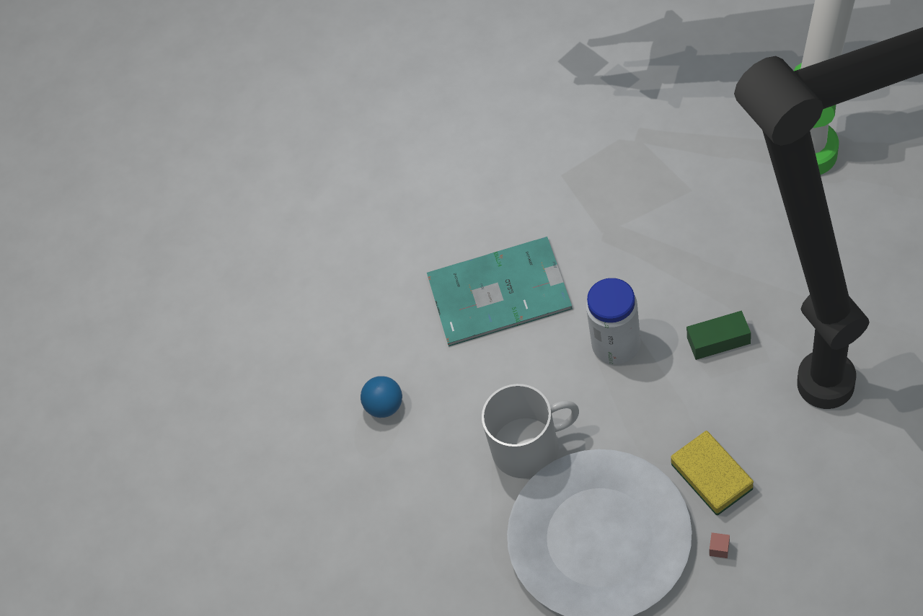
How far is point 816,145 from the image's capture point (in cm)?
208.6

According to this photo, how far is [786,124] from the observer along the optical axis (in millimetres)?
1349

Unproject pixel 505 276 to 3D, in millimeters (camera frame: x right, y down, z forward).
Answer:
(62, -44, 2102)

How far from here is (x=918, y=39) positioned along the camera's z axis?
4.653ft

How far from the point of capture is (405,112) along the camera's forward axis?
2294 mm

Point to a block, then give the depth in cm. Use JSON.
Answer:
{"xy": [718, 335], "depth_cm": 198.0}

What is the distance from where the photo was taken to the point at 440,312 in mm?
2087

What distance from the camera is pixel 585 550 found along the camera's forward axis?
6.167 ft

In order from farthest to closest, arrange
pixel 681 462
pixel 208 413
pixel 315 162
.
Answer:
pixel 315 162
pixel 208 413
pixel 681 462

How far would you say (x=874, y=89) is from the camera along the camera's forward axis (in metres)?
1.406

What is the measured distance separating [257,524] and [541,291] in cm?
50.5

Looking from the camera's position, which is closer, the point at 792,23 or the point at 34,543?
the point at 34,543

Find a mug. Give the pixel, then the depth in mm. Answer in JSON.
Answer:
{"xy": [520, 425], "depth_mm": 1984}

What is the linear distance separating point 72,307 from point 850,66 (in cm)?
126.2

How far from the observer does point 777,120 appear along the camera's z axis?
1340 mm

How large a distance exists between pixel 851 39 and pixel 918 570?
84.4 cm

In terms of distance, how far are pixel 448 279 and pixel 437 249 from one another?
6.2cm

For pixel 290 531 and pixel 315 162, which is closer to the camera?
pixel 290 531

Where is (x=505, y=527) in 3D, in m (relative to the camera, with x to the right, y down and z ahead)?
(0.057, 0.284, 1.916)
